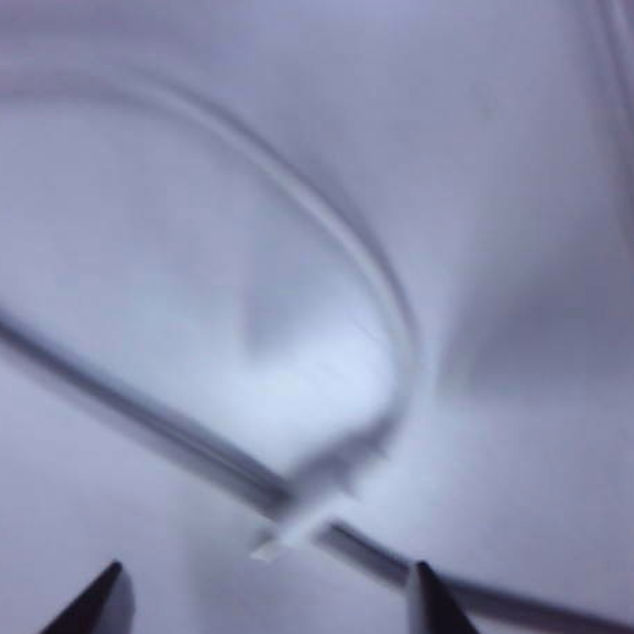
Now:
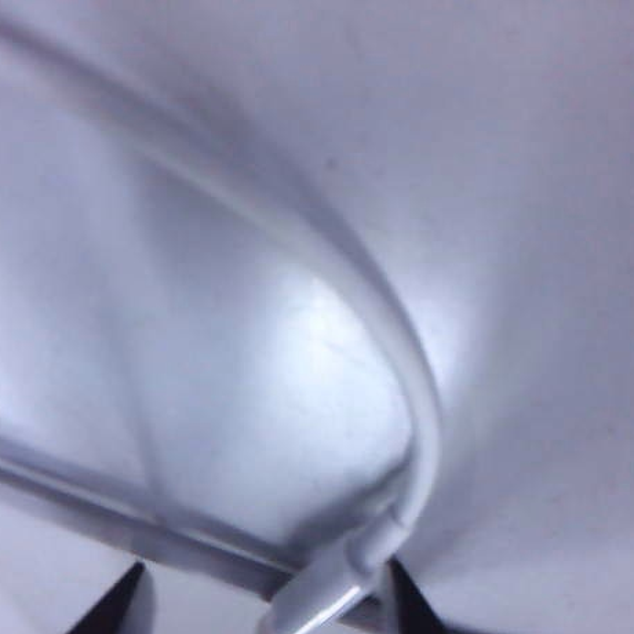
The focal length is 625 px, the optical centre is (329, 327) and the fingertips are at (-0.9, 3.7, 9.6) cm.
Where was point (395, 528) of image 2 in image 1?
[380, 460]
